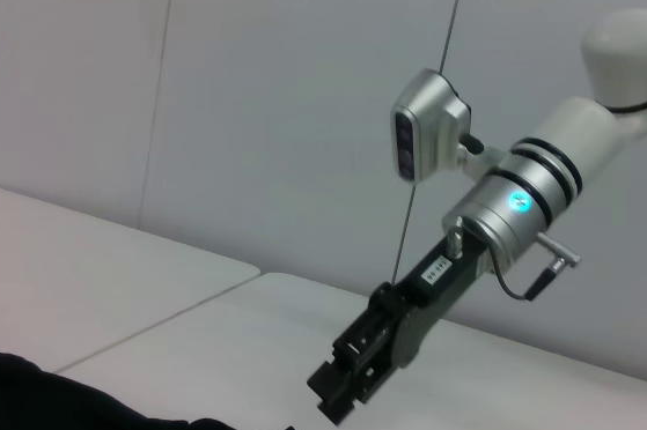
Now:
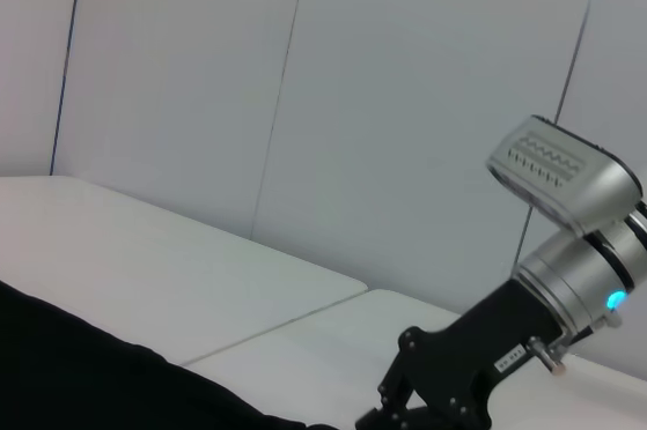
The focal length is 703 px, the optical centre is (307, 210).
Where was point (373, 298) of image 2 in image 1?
[267, 282]
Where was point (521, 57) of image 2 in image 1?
[399, 34]
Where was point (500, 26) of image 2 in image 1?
[377, 3]
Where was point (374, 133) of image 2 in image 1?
[259, 114]
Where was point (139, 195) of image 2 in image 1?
[14, 189]
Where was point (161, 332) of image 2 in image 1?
[36, 337]
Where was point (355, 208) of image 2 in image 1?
[245, 192]
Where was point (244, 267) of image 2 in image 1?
[131, 259]
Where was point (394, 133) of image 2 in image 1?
[279, 114]
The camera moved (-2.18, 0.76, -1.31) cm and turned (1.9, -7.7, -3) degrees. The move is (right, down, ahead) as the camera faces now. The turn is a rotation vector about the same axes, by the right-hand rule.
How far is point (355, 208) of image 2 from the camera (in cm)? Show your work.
Match in image 1: (245, 192)
Lens distortion: small
Corrected for the turn = (245, 192) rotated by (-1.9, 7.7, 3) degrees = (340, 215)
Disparity in x = 340 − 355 = -15 px
Pixels from centre = 340 − 307 = 33 px
Depth = (focal length × move right − pixels from centre × move ahead) / disparity = (703 × (-2.18) − 33 × (-1.31)) / (-15) = (-1532.54 − (-43.23)) / (-15) = -1489.31 / (-15) = 99.3 cm
